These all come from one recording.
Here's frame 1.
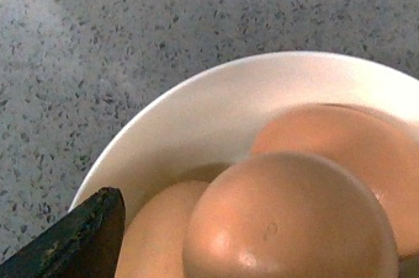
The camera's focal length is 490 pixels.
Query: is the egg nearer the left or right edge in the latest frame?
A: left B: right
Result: B
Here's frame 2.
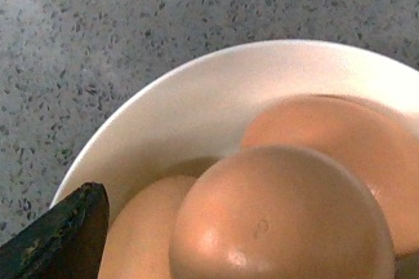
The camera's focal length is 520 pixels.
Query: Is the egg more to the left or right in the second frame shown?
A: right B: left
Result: A
